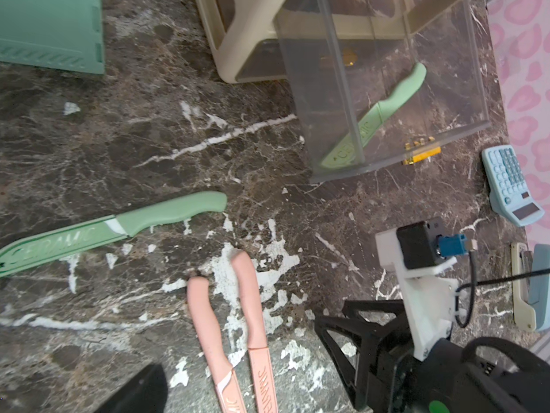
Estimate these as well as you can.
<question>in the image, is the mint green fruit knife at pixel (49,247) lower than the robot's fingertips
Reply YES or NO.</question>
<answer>NO</answer>
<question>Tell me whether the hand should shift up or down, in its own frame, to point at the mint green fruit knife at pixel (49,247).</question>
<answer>Down</answer>
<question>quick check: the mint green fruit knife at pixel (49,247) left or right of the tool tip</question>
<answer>Left</answer>
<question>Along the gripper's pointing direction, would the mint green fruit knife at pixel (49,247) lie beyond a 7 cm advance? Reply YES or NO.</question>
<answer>YES</answer>
